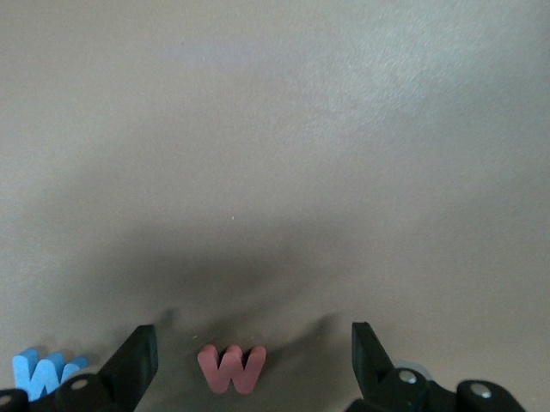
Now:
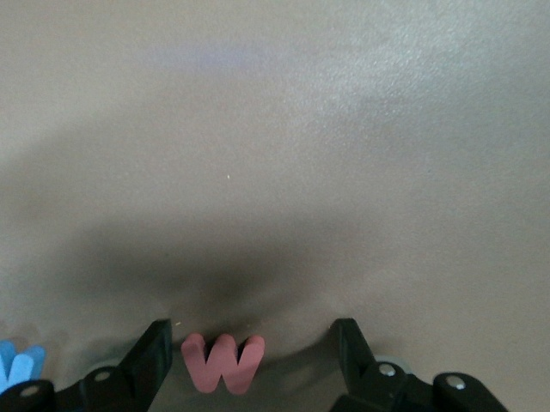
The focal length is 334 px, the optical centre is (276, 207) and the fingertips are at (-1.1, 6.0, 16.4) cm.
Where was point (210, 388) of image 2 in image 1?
[223, 389]
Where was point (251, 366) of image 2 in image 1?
[255, 371]
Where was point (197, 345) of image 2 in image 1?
[211, 354]
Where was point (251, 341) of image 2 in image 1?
[255, 350]
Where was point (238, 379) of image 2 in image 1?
[245, 382]
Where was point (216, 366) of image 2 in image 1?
[226, 371]
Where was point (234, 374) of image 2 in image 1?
[241, 378]
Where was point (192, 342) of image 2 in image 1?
[207, 352]
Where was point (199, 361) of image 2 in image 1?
[213, 368]
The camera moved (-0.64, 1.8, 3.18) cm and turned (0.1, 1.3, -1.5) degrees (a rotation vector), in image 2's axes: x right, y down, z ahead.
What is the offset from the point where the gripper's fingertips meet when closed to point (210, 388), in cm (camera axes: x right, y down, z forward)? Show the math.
Match in image 1: (223, 389)
Lens distortion: small
Corrected for the turn = (223, 389) rotated by (-0.1, -1.3, 1.5) degrees = (210, 389)
Shift in y = 389 − 388 = 1 px, too small to triangulate
Estimated depth ≈ 14.5 cm
Right of the camera = (x − centre x) × depth / focal length = (210 − 276) × 14.5 / 334 = -2.9 cm
Down from the camera = (y − centre y) × depth / focal length = (388 − 207) × 14.5 / 334 = 7.9 cm
From the fingertips = (right, down, depth) − fingertips = (-2.9, 7.9, 14.5) − (-1.1, 6.0, 16.4) = (-1.8, 1.9, -1.9) cm
Between the fingers? maybe
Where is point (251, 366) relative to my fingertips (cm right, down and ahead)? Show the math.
Match in image 1: (255, 371)
Lens distortion: small
Corrected for the turn = (255, 371) rotated by (-0.1, -1.3, 1.5) degrees = (243, 371)
Shift in x = 243 − 251 = -8 px, too small to triangulate
Estimated depth ≈ 14.4 cm
Right of the camera = (x − centre x) × depth / focal length = (251 − 276) × 14.4 / 334 = -1.1 cm
Down from the camera = (y − centre y) × depth / focal length = (366 − 207) × 14.4 / 334 = 6.9 cm
From the fingertips = (right, down, depth) − fingertips = (-1.1, 6.9, 14.4) − (-1.1, 6.0, 16.4) = (0.0, 0.9, -2.0) cm
Between the fingers? yes
